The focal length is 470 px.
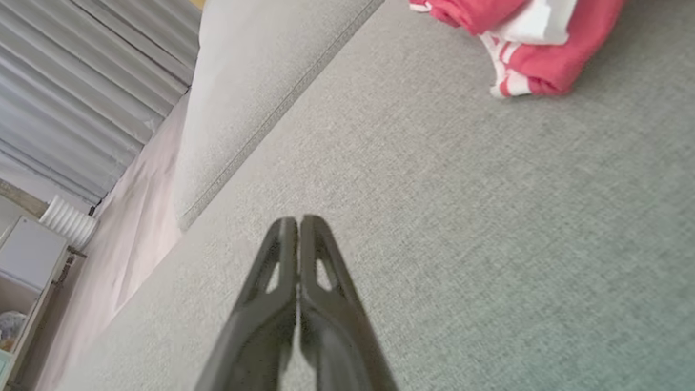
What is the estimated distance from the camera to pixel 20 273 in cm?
247.0

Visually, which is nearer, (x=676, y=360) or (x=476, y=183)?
(x=676, y=360)

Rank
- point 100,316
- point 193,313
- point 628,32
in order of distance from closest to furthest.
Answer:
point 628,32
point 193,313
point 100,316

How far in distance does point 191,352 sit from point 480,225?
0.643 ft

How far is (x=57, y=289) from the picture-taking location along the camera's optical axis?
10.045ft

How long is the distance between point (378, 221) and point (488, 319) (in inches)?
3.02

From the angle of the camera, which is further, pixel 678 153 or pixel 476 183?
pixel 476 183

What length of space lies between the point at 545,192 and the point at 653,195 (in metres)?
0.033

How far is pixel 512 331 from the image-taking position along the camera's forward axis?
158mm

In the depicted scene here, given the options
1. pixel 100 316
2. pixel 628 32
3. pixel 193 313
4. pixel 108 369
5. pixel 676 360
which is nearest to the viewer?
pixel 676 360

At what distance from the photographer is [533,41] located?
18.9cm

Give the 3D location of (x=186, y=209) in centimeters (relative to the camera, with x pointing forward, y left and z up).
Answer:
(66.3, 23.4, -2.0)

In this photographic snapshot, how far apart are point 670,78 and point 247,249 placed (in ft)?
0.769

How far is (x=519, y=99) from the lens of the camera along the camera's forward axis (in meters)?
0.209

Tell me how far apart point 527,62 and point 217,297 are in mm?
222

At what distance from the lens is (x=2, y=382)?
196.8 centimetres

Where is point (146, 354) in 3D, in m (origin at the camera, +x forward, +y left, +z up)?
(0.336, 0.150, -0.119)

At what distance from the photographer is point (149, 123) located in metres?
3.709

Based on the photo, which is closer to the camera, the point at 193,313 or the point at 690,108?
the point at 690,108

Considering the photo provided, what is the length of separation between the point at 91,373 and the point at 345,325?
447 millimetres

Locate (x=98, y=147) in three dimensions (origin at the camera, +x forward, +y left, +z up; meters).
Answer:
(3.699, 2.064, 0.401)

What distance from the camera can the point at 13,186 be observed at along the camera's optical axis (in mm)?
3090

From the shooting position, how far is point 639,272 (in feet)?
0.471
